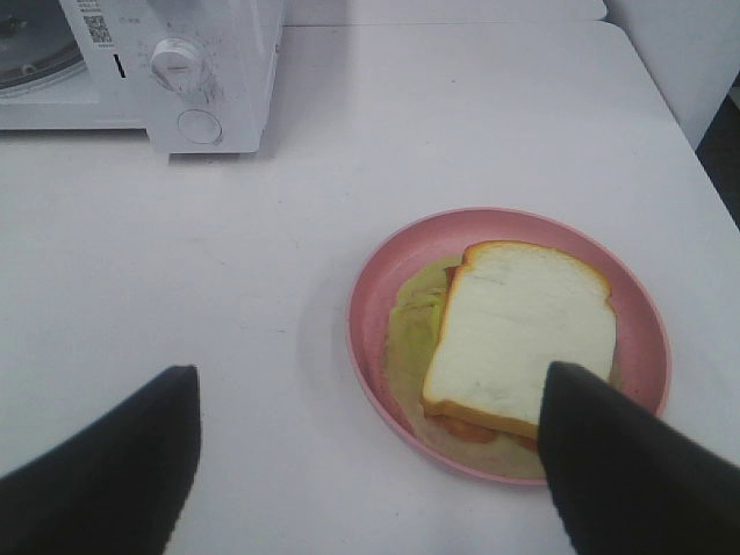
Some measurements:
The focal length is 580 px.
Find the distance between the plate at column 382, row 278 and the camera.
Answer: Roughly 42.6 cm.
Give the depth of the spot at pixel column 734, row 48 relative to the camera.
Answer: Roughly 49.9 cm.
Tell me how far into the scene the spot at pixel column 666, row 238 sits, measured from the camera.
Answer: 47.1 cm or so.
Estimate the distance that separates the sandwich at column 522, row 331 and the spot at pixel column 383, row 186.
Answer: Approximately 20.4 cm.
